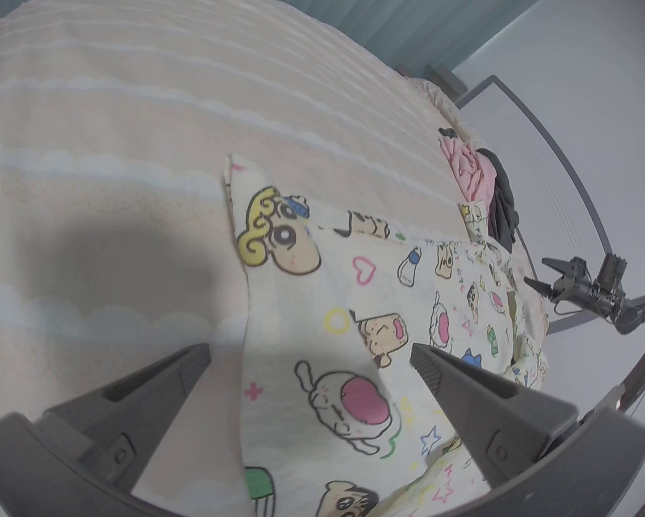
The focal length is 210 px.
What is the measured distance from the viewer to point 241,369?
0.278 feet

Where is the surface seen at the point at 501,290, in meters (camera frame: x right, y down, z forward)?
(0.347, 0.065, 0.344)

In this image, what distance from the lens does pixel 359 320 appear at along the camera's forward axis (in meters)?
0.131

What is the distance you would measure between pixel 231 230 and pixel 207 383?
0.074 m

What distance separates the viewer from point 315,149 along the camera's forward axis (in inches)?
6.82

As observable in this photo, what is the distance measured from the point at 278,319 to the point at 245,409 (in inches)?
1.71

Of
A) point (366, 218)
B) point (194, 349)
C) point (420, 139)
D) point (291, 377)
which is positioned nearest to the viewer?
point (194, 349)

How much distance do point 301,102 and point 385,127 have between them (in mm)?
173

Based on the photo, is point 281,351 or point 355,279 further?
point 355,279

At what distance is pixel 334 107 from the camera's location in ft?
0.763

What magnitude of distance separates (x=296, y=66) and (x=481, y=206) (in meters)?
0.449

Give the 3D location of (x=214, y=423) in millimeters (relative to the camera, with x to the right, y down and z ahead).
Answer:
(-43, 69, 70)

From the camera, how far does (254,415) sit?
7.8 centimetres

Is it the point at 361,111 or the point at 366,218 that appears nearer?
the point at 366,218

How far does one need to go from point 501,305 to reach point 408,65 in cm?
167.5

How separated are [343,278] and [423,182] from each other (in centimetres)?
24.7

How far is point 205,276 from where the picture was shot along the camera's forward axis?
9.0 cm

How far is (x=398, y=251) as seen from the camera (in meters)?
0.177

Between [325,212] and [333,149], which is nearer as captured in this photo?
[325,212]

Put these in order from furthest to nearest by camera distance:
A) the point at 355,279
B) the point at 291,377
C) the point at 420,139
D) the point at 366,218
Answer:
1. the point at 420,139
2. the point at 366,218
3. the point at 355,279
4. the point at 291,377

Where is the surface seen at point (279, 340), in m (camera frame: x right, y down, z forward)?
(-0.020, 0.038, 0.096)

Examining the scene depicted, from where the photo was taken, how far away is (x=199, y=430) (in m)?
0.065

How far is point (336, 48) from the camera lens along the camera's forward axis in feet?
1.355
